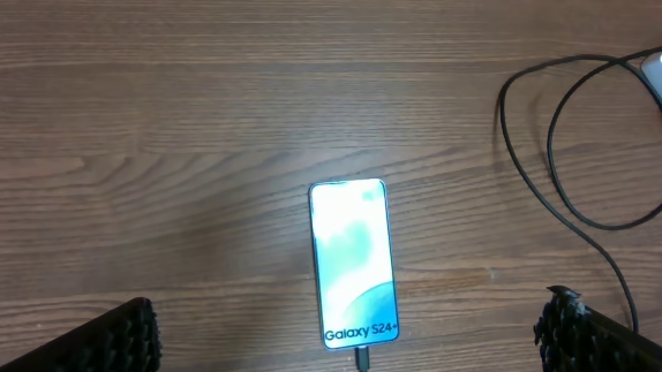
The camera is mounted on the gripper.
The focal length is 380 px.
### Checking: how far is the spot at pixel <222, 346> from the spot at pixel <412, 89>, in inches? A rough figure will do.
12 in.

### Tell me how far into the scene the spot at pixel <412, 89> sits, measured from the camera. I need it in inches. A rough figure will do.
16 in.

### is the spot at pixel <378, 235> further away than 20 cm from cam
Yes.

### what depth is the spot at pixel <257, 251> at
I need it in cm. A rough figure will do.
36 cm.

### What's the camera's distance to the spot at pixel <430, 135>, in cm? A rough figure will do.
40 cm.

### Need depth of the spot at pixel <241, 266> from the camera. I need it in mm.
354 mm.

